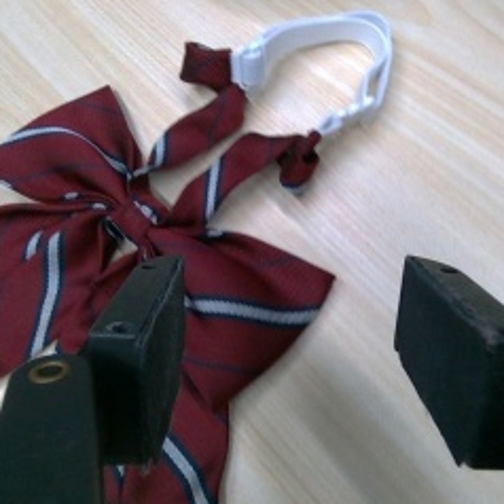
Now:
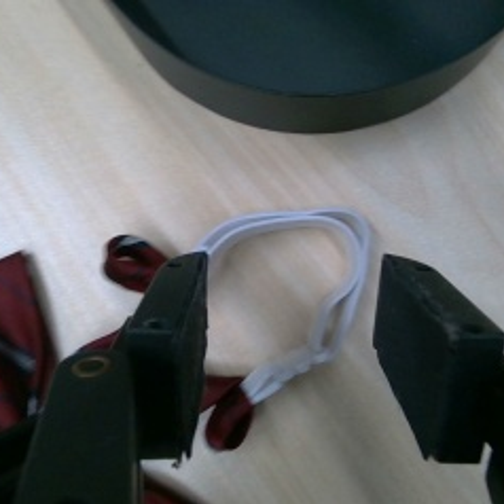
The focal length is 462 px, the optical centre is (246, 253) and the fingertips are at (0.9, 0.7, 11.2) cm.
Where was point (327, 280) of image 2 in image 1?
[361, 70]
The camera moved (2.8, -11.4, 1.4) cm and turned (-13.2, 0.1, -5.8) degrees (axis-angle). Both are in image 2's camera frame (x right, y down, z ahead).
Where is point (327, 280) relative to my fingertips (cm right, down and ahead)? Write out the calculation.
Match in image 1: (361, 70)
Lens distortion: small
Without the rotation = (361, 70) rotated by (13.2, -0.1, 5.8) degrees = (401, -53)
Parallax in y = -53 - 280 = -333 px
Pixels from centre = -53 - 253 = -306 px
Depth = (focal length * move down - pixels from centre * move ahead) / parallax = (462 * (-11.4) - (-306) * 1.4) / (-333) = (-5266.8 - (-428.4)) / (-333) = -4838.4 / (-333) = 14.5 cm
Right of the camera = (x - centre x) * depth / focal length = (327 - 246) * 14.5 / 462 = 2.5 cm
Down from the camera = (y - centre y) * depth / focal length = (280 - 253) * 14.5 / 462 = 0.8 cm
From the fingertips = (right, down, depth) - fingertips = (2.5, 0.8, 14.5) - (0.9, 0.7, 11.2) = (1.6, 0.1, 3.3) cm
Between the fingers? no
